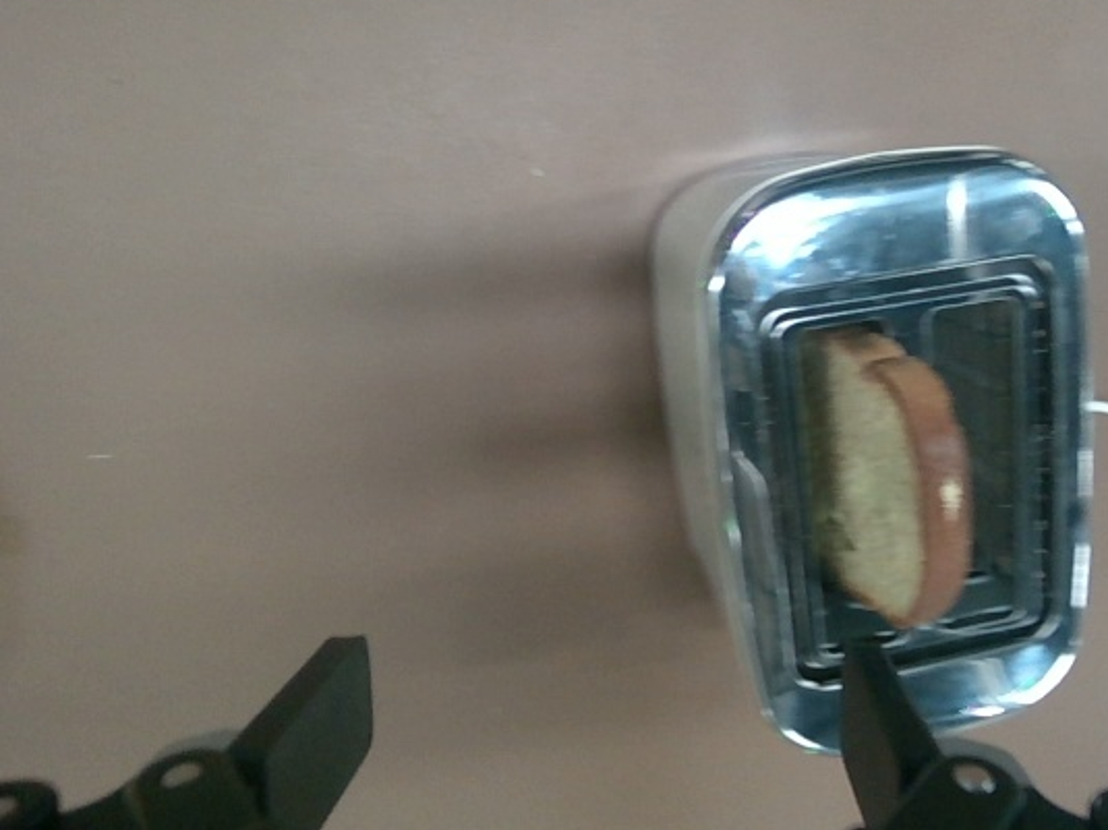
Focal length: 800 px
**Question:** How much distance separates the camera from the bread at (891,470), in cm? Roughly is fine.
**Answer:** 28 centimeters

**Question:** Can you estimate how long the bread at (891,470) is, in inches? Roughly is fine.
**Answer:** 4 inches

